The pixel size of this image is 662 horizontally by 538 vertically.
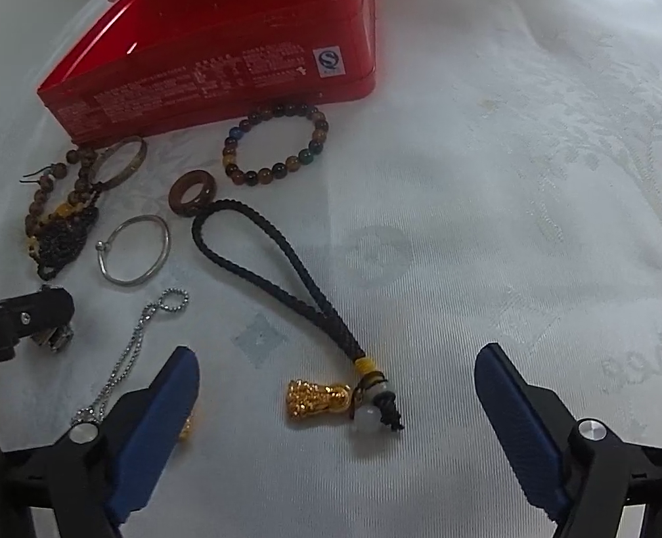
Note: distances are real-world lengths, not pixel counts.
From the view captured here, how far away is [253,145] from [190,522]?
19.7 cm

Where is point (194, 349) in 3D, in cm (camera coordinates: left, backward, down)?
(5.9, -16.7, 3.6)

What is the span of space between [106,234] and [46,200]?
97 mm

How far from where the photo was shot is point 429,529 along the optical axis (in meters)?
0.114

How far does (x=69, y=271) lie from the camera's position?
21.0cm

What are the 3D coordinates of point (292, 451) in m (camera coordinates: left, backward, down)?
(0.014, -0.138, 0.068)

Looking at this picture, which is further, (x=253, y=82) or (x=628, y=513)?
(x=253, y=82)

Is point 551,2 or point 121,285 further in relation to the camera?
point 551,2

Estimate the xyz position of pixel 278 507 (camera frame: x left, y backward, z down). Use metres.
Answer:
(0.019, -0.128, 0.087)

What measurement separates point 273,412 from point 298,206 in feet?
0.319

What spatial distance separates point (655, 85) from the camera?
18.3cm

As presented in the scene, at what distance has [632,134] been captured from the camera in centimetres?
17.0

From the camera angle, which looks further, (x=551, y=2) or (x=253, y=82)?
(x=551, y=2)

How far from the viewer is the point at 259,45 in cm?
19.4

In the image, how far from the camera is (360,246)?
0.174m

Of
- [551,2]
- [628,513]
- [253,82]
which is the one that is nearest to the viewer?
[628,513]

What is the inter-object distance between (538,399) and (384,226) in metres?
0.109

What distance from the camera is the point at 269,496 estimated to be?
131mm

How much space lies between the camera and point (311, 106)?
0.734 feet

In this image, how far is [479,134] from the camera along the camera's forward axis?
0.190 m

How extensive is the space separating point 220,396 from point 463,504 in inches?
4.00

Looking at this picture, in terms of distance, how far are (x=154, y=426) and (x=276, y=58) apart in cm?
19.5

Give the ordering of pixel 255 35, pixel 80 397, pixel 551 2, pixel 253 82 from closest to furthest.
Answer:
pixel 80 397, pixel 255 35, pixel 253 82, pixel 551 2
